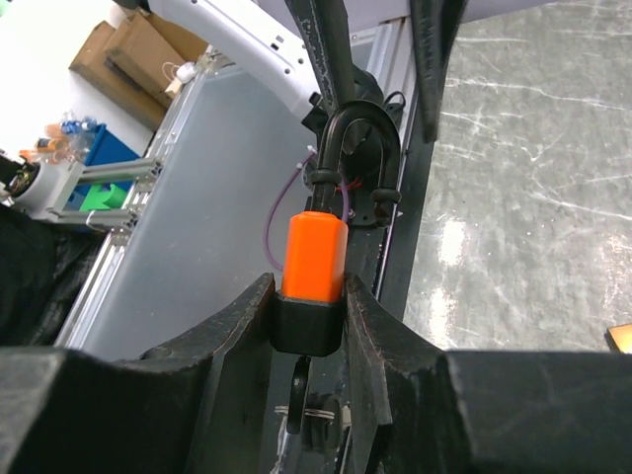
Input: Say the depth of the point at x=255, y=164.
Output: 655 mm
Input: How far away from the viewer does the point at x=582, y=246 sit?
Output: 376 mm
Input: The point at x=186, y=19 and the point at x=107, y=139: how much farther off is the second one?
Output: 1479 mm
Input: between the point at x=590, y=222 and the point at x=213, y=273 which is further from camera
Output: The point at x=213, y=273
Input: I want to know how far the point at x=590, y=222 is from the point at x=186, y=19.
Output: 455 mm
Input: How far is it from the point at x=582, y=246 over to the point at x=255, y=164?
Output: 480 mm
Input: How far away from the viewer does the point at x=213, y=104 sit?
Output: 808 mm
